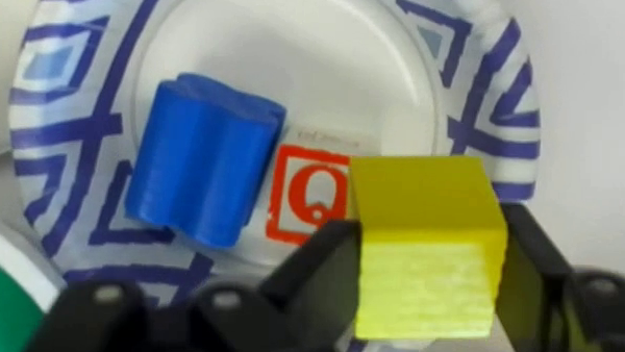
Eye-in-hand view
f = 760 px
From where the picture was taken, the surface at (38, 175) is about 22.2 centimeters away.
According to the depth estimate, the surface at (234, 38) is 24.1 centimeters from the camera.
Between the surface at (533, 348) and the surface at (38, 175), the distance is 14.7 centimeters.
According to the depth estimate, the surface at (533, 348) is 14.9 centimeters from the camera.
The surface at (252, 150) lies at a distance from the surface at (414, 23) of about 6.1 centimeters.
